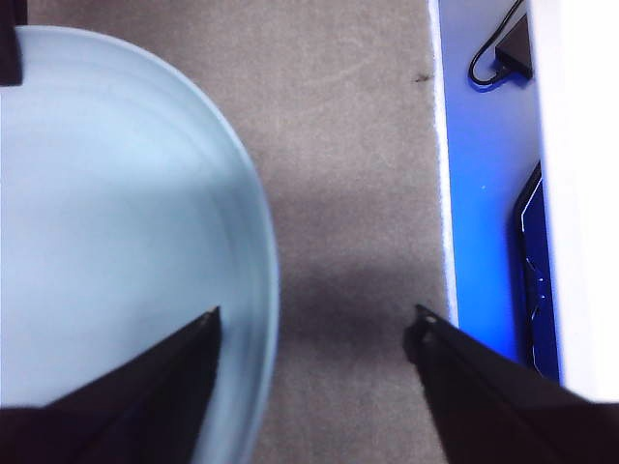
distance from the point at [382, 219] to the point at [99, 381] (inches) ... 7.9
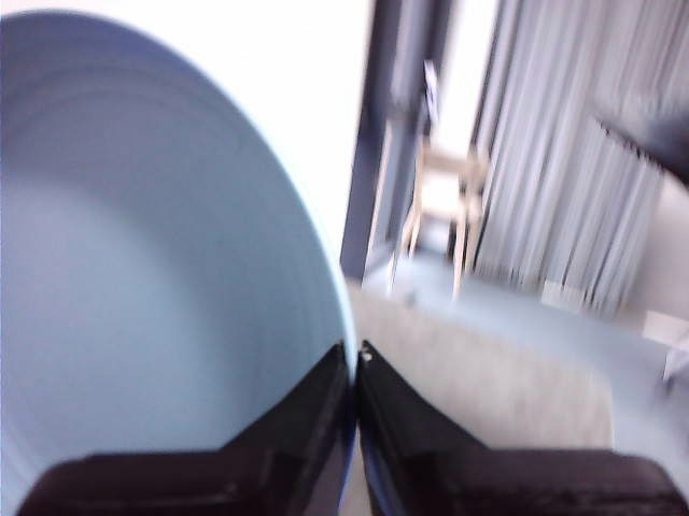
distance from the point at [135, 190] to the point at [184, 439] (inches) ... 3.4
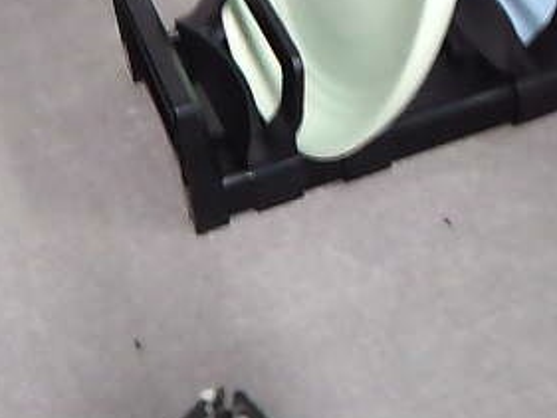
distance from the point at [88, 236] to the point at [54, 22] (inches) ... 6.1
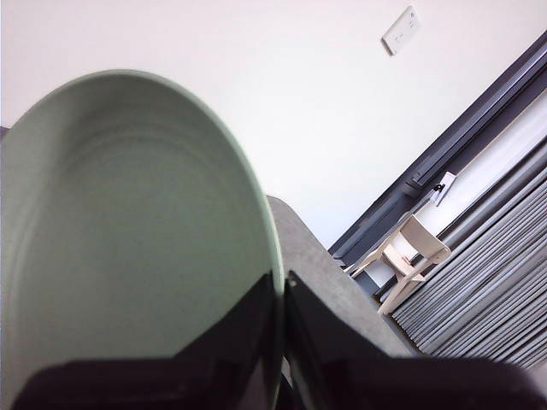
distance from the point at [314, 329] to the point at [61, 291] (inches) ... 5.8
